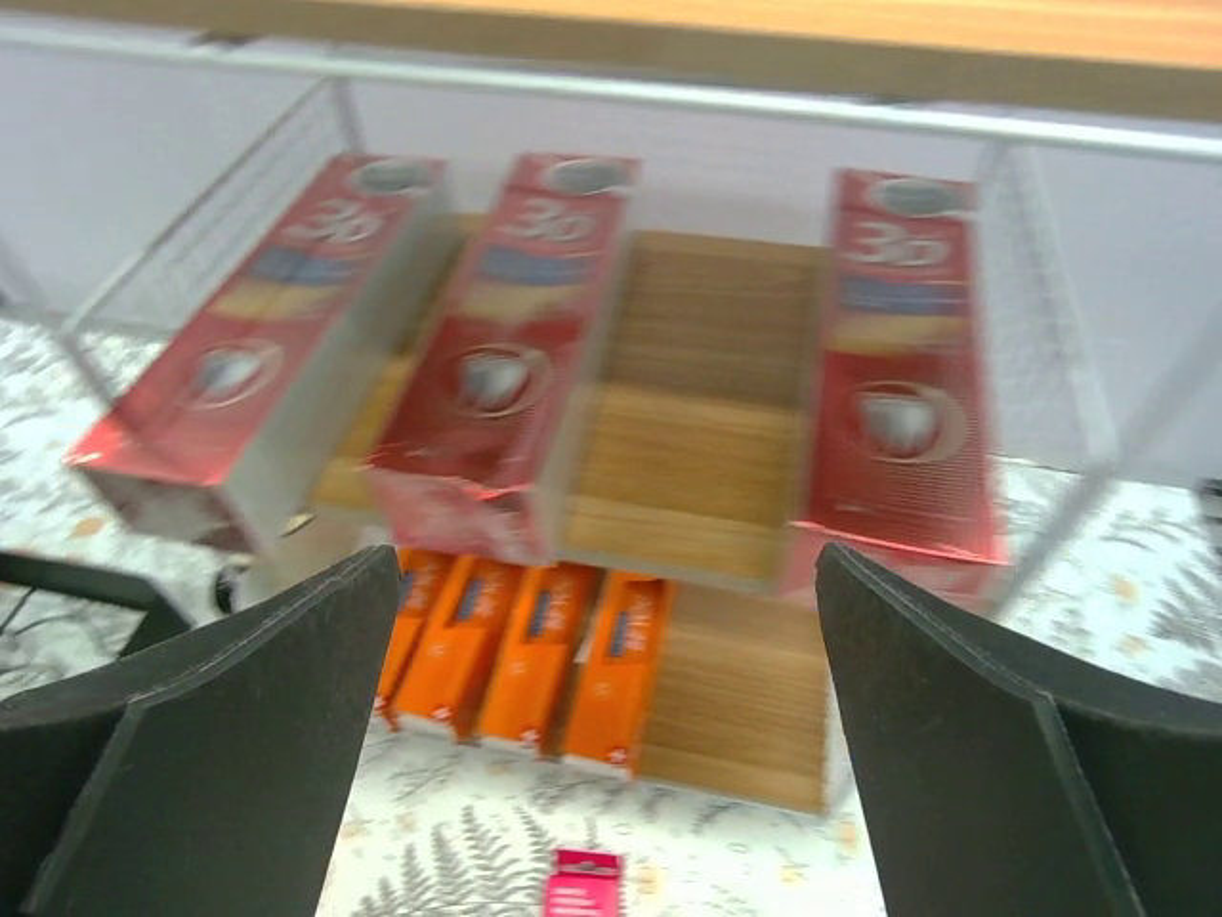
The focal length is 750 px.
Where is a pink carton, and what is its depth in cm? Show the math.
Location: (583, 883)
Opposite edges: (547, 882), (619, 882)
Size in pixels = 619 − 547 = 72 px
Real size ≈ 3.7 cm
Depth = focal length × real size / size in pixels = 750 × 3.7 / 72 = 38.5 cm
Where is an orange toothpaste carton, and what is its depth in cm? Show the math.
Location: (440, 696)
Opposite edges: (423, 634), (495, 658)
Size in pixels = √((495 − 423)² + (658 − 634)²) = 76 px
Real size ≈ 4.6 cm
Depth = focal length × real size / size in pixels = 750 × 4.6 / 76 = 45.4 cm
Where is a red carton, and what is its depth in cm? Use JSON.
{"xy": [472, 463], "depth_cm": 22.3}
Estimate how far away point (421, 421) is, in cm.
23.5
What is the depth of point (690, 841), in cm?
42.4
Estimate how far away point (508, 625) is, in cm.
46.3
